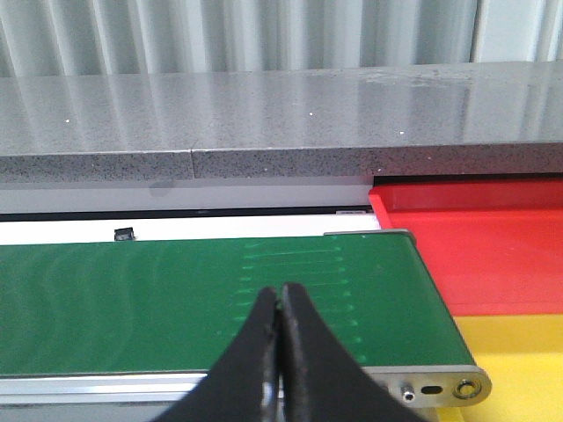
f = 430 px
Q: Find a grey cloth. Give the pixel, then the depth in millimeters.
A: grey cloth not found
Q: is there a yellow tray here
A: yes
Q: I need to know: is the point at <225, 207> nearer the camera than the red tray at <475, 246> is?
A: no
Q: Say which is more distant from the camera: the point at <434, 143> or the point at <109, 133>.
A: point at <109, 133>
